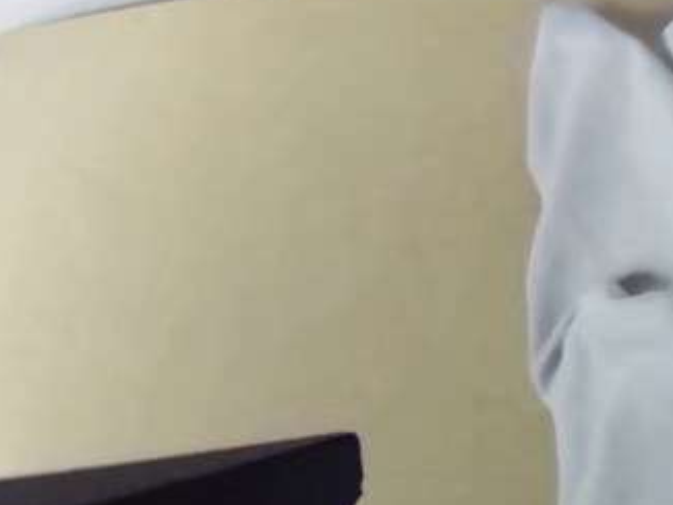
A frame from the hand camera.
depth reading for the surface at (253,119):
383 millimetres
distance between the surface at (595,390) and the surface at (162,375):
212 millimetres
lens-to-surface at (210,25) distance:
445 millimetres
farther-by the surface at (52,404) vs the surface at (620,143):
130 millimetres
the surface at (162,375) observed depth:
345 millimetres
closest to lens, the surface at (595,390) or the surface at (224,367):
The surface at (595,390)
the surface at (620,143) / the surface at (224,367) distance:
199 millimetres
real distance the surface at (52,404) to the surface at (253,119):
196 millimetres
